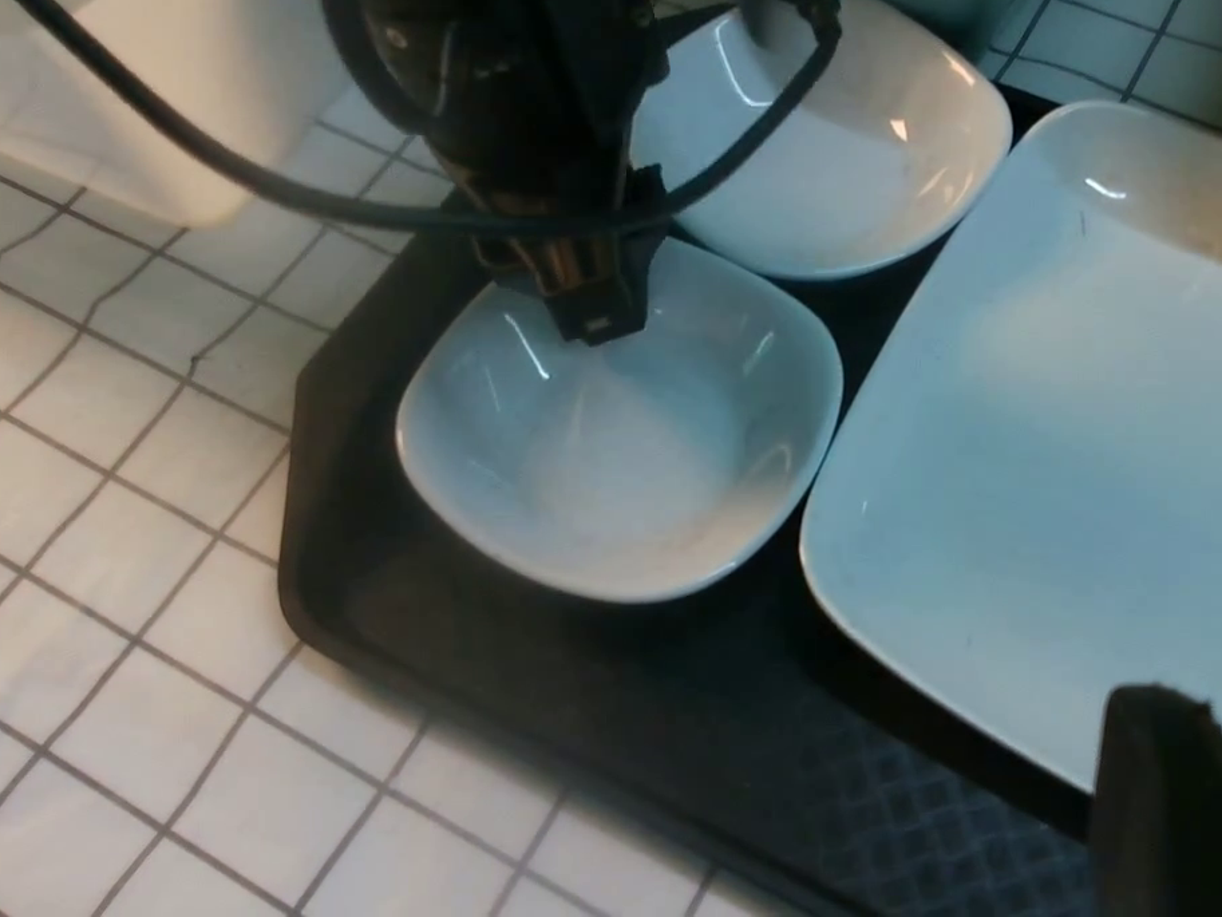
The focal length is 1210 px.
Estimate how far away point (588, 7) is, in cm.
29.6
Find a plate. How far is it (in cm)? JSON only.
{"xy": [1217, 459], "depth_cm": 39.8}
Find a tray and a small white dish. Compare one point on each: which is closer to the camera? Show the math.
Tray: pixel (700, 704), depth ≈ 36.1 cm
Small white dish: pixel (611, 459), depth ≈ 40.0 cm
Depths: 36.1 < 40.0
Closer: tray
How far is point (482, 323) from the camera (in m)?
0.40
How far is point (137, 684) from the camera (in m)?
0.37
